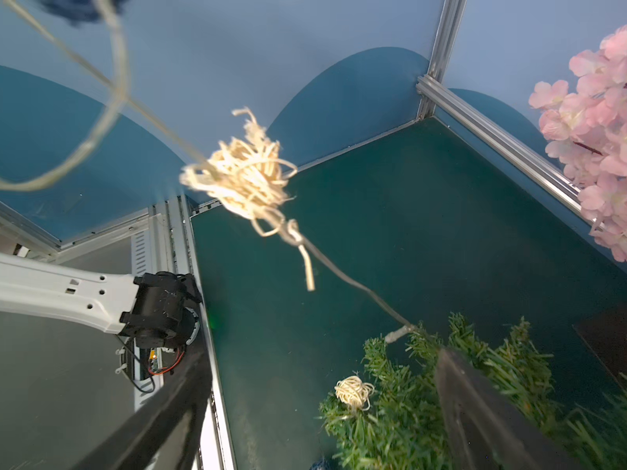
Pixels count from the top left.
Tell me the distance from the viewpoint to the surface at [356, 187]. Roughly is fine. Reply in plain English.
Relative to the camera, the surface at [356, 187] sits at a depth of 66 cm.

Roughly how far is the surface at [343, 307] from the surface at [356, 187] in the actual scene? Roughly is fine. Reply in plain English.
The surface at [356, 187] lies at a distance from the surface at [343, 307] of about 29 cm.

What is the depth value of the surface at [343, 307]? Roughly is fine. Reply in plain English.
The camera sees the surface at [343, 307] at a depth of 50 cm.

Verify: the surface at [232, 69] has smaller depth from the camera than the surface at [143, 244].
yes

Looking at this photo, is the surface at [308, 98] or the surface at [28, 138] farther from where the picture was taken? Reply in plain English.
From the camera's viewpoint, the farther of the surface at [308, 98] and the surface at [28, 138] is the surface at [308, 98].

What's the distance to the surface at [497, 317] from the camera position? Roughly is fine. Reply in plain English.
The distance from the camera to the surface at [497, 317] is 47 cm.

